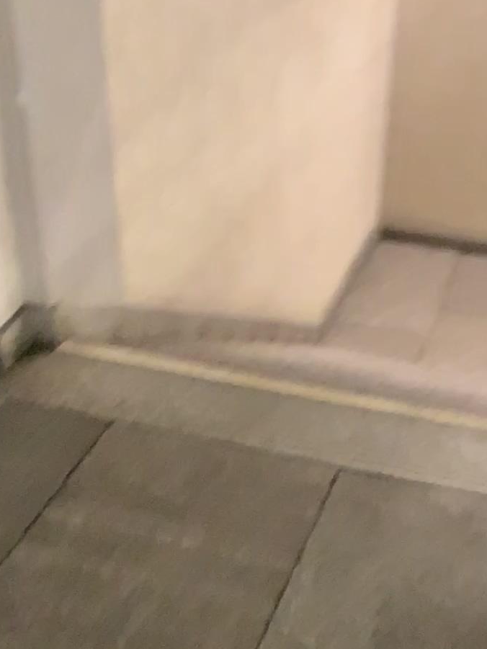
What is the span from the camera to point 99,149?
3.02m

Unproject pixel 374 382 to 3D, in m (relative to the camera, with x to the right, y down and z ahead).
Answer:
(0.34, 0.15, 2.91)

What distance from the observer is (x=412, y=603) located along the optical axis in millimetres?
2155

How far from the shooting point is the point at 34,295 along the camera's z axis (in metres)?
3.00

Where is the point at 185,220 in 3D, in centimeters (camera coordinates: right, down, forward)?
(-20, -37, 414)

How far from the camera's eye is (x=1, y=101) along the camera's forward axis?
2731mm

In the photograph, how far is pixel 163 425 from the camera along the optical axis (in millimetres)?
2684

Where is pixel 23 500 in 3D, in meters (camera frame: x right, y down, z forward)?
(-0.47, 0.38, 2.45)

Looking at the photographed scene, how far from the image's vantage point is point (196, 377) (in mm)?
2846

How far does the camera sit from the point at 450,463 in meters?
2.51

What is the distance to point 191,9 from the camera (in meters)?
3.81

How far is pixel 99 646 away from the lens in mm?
2068
